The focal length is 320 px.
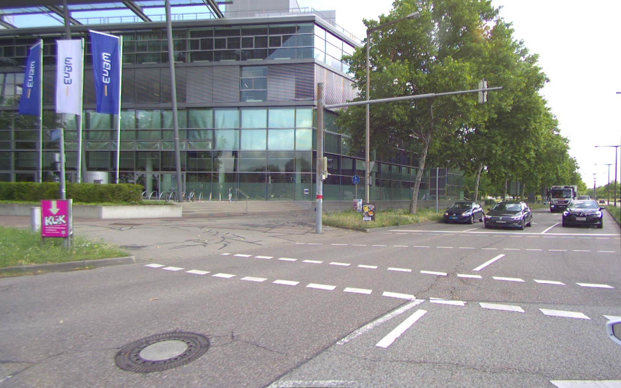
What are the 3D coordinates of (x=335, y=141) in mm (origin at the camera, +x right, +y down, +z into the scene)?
(3117, -7204, 43324)

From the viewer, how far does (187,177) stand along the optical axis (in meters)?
32.3

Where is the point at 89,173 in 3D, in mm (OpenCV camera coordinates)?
(-22493, -2178, 32069)

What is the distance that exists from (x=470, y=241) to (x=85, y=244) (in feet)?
38.7

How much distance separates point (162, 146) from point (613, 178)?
6692cm

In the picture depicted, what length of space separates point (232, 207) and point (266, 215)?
3.92 m

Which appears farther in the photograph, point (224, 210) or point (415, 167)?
point (415, 167)

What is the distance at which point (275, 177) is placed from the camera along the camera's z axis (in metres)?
54.8

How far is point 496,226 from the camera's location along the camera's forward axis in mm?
17433

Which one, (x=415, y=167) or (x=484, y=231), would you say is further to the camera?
(x=415, y=167)

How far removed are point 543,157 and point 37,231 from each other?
51.5m

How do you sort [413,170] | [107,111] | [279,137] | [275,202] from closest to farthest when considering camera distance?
1. [107,111]
2. [275,202]
3. [279,137]
4. [413,170]

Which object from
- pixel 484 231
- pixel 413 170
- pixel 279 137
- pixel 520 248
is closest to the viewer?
pixel 520 248

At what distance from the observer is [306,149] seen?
29.7 meters

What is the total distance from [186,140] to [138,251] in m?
25.3

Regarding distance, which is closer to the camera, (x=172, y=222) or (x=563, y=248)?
(x=563, y=248)

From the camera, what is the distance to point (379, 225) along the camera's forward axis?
52.4 ft

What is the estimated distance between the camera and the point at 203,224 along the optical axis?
47.9ft

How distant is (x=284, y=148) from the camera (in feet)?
97.7

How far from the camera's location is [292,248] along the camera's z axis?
9.69 metres

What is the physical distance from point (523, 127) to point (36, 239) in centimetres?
3797

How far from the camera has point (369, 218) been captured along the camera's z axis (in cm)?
1713

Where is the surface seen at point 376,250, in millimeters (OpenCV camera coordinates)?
(1893, 1542, 9390)
